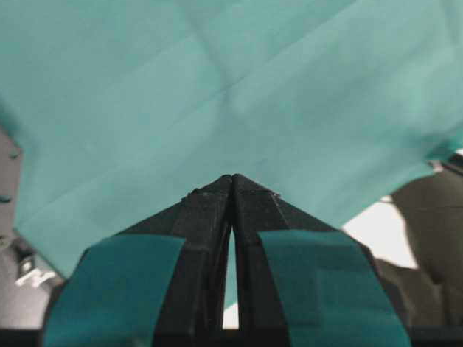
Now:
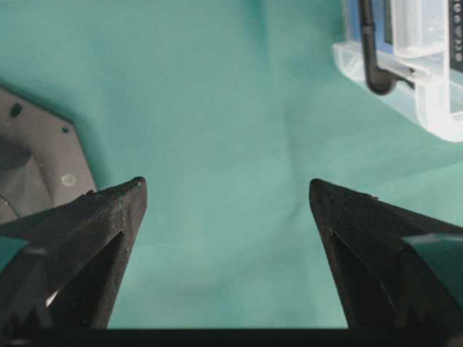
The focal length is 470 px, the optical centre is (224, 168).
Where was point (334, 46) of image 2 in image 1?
out of view
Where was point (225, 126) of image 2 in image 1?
[120, 24]
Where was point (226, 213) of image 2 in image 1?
[157, 120]
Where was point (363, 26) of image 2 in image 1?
out of view
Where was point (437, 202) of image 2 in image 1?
[364, 43]
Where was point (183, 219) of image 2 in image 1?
[115, 141]
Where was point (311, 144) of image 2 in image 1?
[216, 18]
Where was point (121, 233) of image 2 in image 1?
on the gripper
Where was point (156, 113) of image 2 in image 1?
[40, 31]
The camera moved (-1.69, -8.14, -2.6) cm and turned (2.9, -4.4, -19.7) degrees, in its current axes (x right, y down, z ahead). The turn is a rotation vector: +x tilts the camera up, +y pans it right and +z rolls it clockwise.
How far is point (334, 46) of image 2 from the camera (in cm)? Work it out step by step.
Match in image 1: out of view, so can't triangulate
Depth: about 41.4 cm
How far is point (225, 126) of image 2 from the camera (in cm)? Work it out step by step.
Match in image 1: (120, 24)
Lens distortion: small
Without the rotation = (120, 24) rotated by (-2.9, 4.4, 19.7) degrees = (207, 31)
Disparity in y = 31 - 126 = -95 px
Pixels from centre = 31 - 168 = -137 px
Depth = (focal length * move down - pixels from centre * move ahead) / disparity = (470 * (-8.14) - (-137) * (-2.6)) / (-95) = (-3825.8 - 356.2) / (-95) = -4182 / (-95) = 44.0 cm
